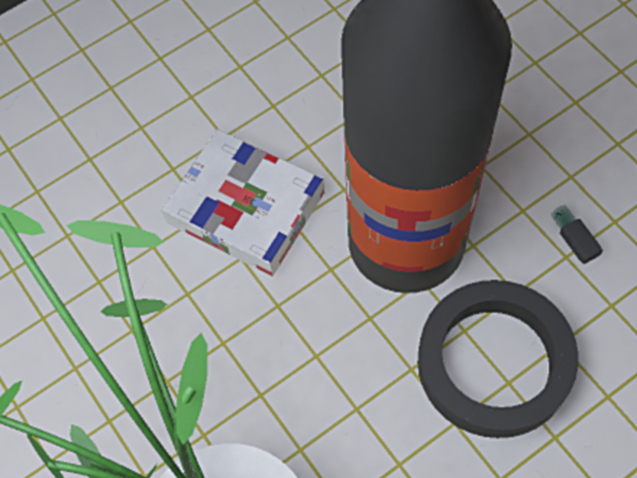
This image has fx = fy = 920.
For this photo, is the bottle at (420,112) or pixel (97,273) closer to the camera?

In the comparison between the bottle at (420,112) and pixel (97,273), the closer to the camera is the bottle at (420,112).

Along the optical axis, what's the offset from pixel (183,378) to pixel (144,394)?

From the viewpoint, pixel (144,394) is farther than pixel (183,378) by approximately 31.2 centimetres.

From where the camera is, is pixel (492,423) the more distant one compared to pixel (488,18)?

Yes

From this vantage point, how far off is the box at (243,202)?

Measured from the camera, the box at (243,202) is 68.1 centimetres away.

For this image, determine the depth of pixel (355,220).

The camera is separated from pixel (355,220) by 61.3 centimetres.

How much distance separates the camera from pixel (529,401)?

The distance between the camera and pixel (529,401) comes out to 60.7 centimetres.

